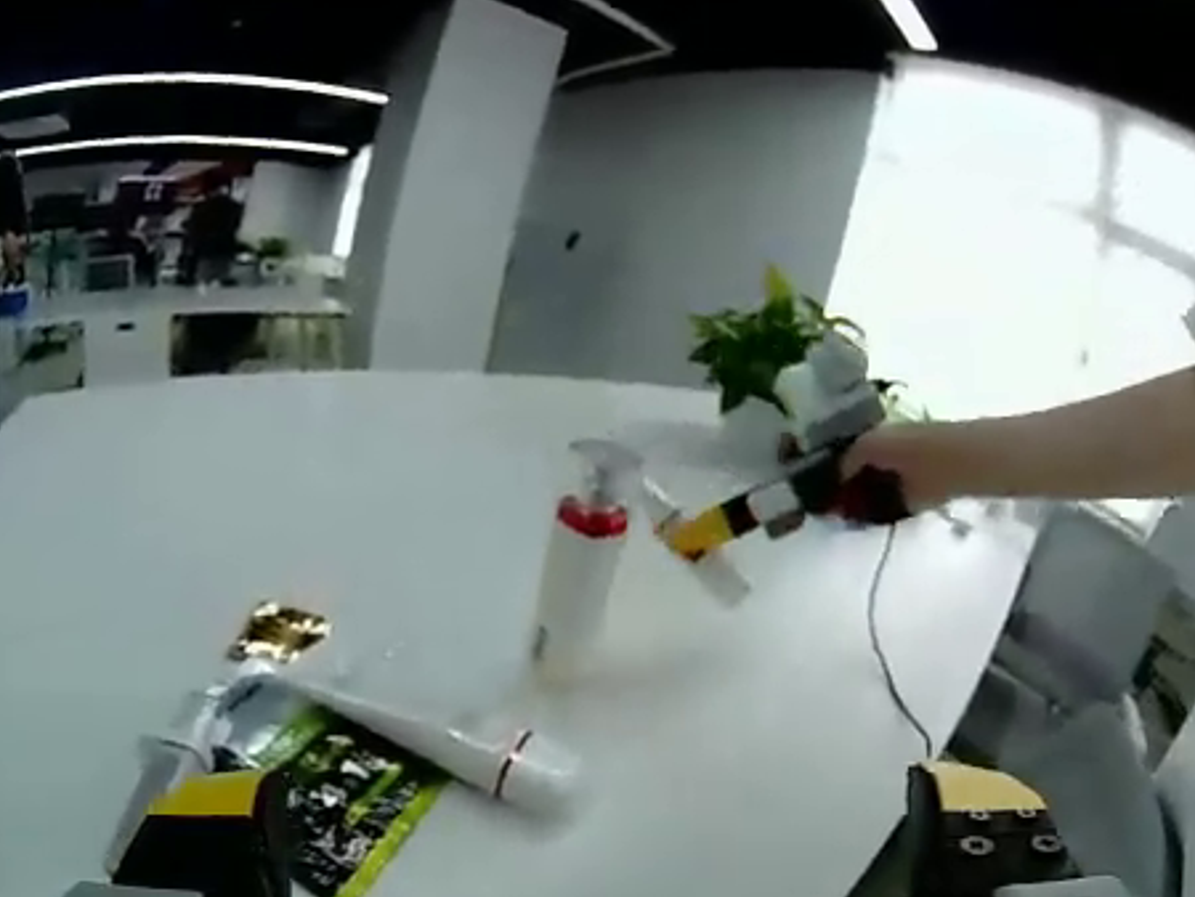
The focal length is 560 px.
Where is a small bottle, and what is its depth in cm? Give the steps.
Position in the image: (588, 537)
Opposite edges: (548, 554), (615, 570)
Size in pixels = sqrt((615 - 548)^2 + (570 - 554)^2) = 69 px
True size: about 4.3 cm
Depth = focal length * true size / size in pixels = 560 * 4.3 / 69 = 34.9 cm
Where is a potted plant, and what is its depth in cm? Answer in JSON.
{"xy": [747, 346], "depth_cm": 101.9}
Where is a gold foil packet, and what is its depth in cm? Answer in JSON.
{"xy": [280, 630], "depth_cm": 35.6}
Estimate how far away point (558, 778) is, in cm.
28.0
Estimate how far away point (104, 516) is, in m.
0.408
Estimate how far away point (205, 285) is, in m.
2.378
